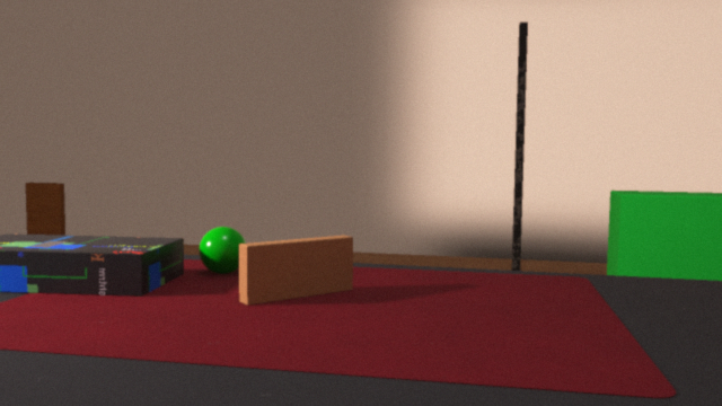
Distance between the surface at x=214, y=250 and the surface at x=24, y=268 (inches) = 7.8
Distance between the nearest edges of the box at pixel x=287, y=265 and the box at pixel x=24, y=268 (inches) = 4.1
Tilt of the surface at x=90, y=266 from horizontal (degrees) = 90
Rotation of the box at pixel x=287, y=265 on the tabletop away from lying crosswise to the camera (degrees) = 36
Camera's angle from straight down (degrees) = 85
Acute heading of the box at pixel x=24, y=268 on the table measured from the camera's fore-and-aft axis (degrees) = 85
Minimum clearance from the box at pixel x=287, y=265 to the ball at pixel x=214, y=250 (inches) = 4.7
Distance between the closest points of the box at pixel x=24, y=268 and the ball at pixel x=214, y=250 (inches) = 0.7
